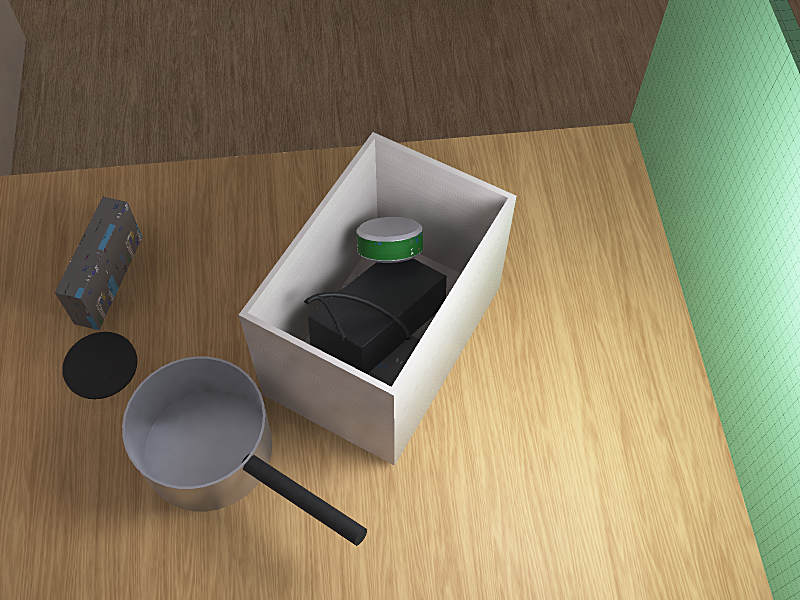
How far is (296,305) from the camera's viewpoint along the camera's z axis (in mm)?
1202

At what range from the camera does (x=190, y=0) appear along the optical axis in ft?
9.057

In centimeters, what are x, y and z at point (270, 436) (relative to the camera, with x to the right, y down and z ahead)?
(-16.3, 17.2, 120.3)

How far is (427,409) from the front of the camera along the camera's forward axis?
1.247 m

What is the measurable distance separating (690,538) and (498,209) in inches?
18.36

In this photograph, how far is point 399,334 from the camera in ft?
3.864

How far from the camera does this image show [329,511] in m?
1.061

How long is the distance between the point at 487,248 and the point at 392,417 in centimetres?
23.0

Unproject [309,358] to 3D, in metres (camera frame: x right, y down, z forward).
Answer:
(-0.101, 0.065, 1.061)

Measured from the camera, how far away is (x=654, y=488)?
1197mm

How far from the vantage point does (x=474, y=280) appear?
1145 millimetres

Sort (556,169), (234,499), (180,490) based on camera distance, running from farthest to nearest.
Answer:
(556,169) > (234,499) > (180,490)

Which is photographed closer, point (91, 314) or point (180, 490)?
point (180, 490)

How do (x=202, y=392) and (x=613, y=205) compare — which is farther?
(x=613, y=205)

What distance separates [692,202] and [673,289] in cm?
13.5

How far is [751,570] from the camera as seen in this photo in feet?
3.763

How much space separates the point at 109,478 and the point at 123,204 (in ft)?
1.209
